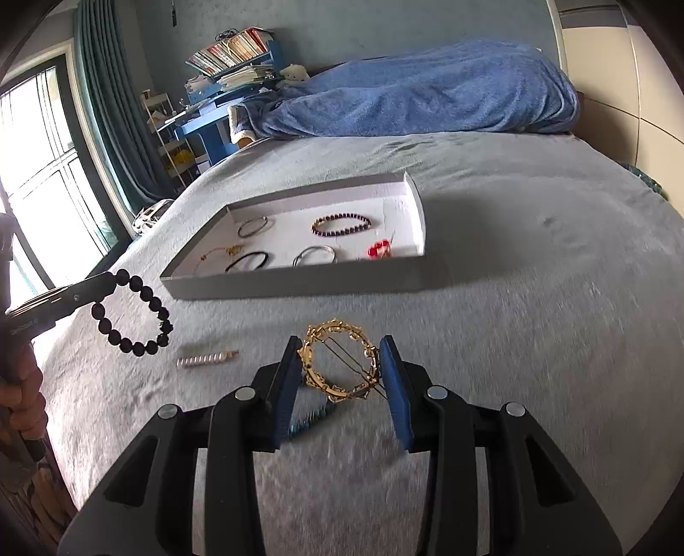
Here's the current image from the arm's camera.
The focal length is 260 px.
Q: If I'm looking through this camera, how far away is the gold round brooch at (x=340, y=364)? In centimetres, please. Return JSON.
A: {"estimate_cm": 17.9}
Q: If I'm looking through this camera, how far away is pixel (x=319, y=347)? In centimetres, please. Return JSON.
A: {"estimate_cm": 19.4}
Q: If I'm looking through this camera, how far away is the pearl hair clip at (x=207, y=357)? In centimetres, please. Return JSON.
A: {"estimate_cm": 20.2}
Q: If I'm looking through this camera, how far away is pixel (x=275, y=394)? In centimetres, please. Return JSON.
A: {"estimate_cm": 7.9}
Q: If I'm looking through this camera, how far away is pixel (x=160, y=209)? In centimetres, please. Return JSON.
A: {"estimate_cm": 141.2}
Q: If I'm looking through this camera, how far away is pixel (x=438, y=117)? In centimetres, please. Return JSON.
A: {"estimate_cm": 71.3}
